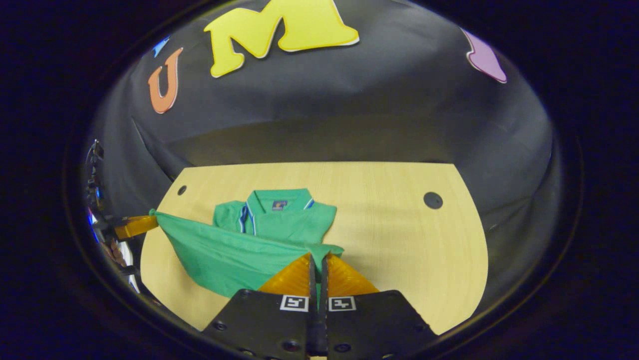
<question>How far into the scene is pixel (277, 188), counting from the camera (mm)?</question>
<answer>About 426 mm.</answer>
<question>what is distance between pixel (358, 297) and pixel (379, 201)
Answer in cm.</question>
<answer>About 31.5 cm.</answer>
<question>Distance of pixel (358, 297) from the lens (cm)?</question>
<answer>About 6.1 cm.</answer>
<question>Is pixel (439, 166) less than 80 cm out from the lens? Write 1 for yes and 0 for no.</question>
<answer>1</answer>
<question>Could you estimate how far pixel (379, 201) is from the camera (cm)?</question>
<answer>About 35.3 cm.</answer>
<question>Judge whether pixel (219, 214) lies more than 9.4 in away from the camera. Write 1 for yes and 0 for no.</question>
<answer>1</answer>
